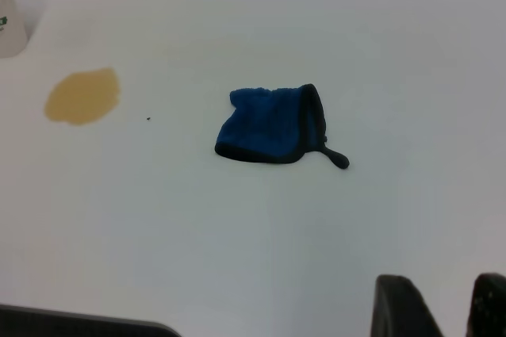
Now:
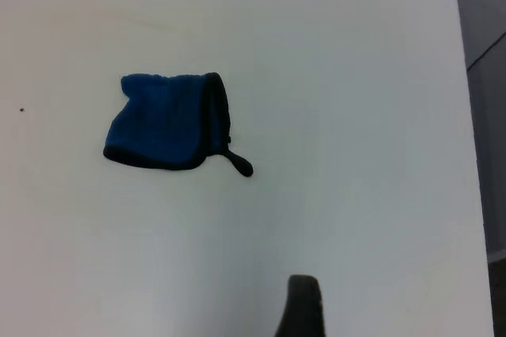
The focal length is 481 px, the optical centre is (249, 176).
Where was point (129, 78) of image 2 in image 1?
[237, 92]
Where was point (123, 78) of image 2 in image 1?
[231, 92]
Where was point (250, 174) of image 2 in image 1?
[346, 167]
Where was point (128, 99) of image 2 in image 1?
[235, 108]
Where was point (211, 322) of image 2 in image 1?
[316, 295]
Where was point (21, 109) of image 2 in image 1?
[148, 118]
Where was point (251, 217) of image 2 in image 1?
[349, 204]
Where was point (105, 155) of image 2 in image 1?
[216, 151]
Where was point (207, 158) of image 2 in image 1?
[305, 154]
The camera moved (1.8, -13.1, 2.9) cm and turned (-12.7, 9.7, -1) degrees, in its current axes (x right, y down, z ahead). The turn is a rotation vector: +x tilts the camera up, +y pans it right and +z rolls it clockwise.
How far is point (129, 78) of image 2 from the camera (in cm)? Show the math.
In image 1: (237, 92)
Lens distortion: small
Corrected for the turn = (237, 92) rotated by (12.7, -9.7, 1) degrees = (153, -28)
Disparity in y = -28 - 78 = -106 px
Pixels from centre = -28 - 176 = -204 px
Depth = (focal length × move down - pixels from centre × move ahead) / disparity = (481 × (-13.1) - (-204) × 2.9) / (-106) = (-6301.1 - (-591.6)) / (-106) = -5709.5 / (-106) = 53.9 cm
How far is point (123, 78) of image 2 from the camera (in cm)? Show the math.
In image 1: (231, 92)
Lens distortion: small
Corrected for the turn = (231, 92) rotated by (12.7, -9.7, 1) degrees = (146, -29)
Disparity in y = -29 - 78 = -107 px
Pixels from centre = -29 - 176 = -205 px
Depth = (focal length × move down - pixels from centre × move ahead) / disparity = (481 × (-13.1) - (-205) × 2.9) / (-107) = (-6301.1 - (-594.5)) / (-107) = -5706.6 / (-107) = 53.3 cm
